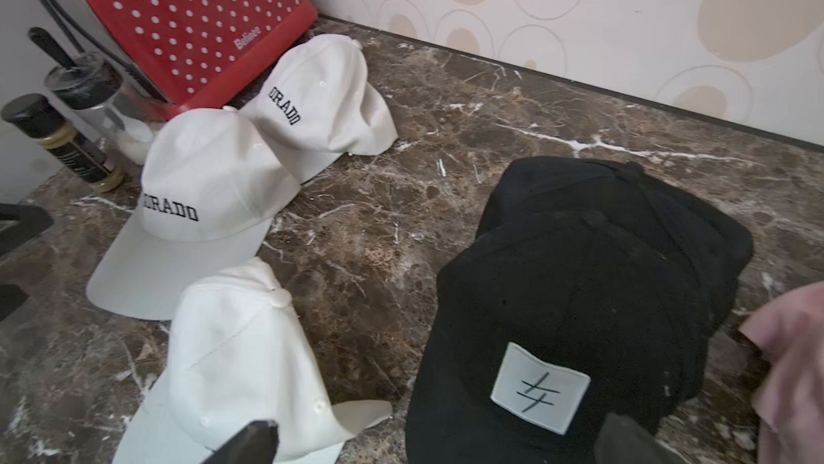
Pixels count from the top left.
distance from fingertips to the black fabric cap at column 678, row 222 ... 22.2 cm.
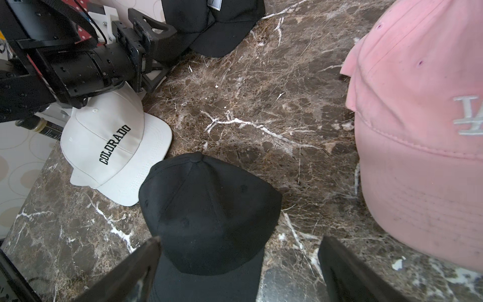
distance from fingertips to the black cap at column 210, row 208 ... 8.2 cm.
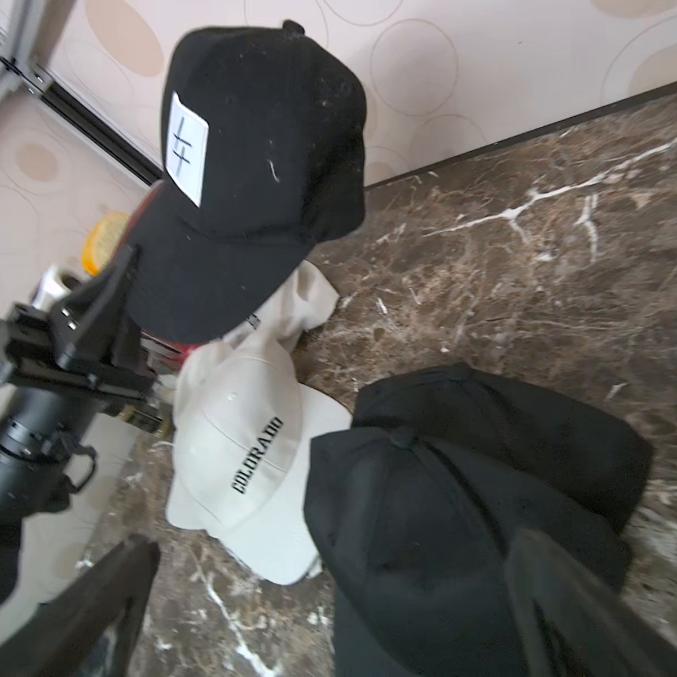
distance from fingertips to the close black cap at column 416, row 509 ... 12.6 cm.
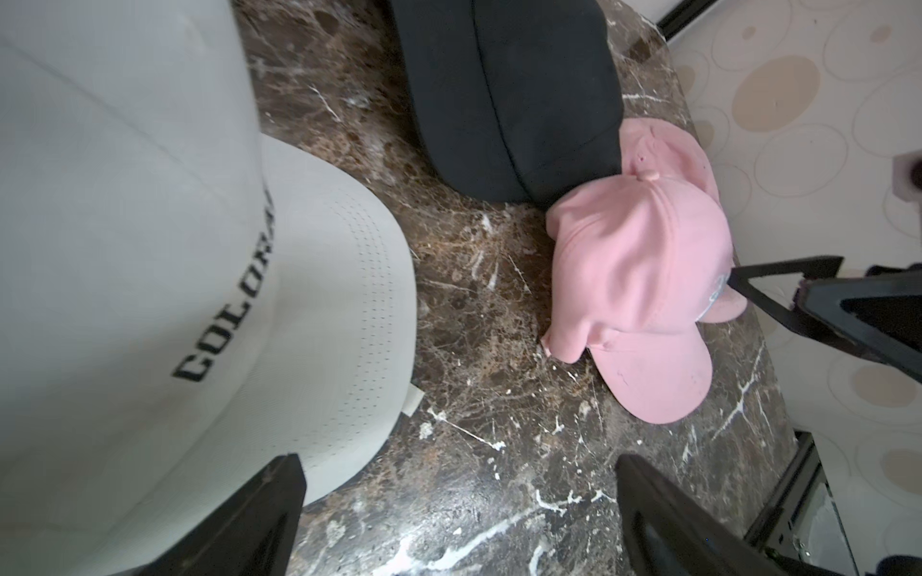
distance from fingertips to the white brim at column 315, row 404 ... 9.0 cm.
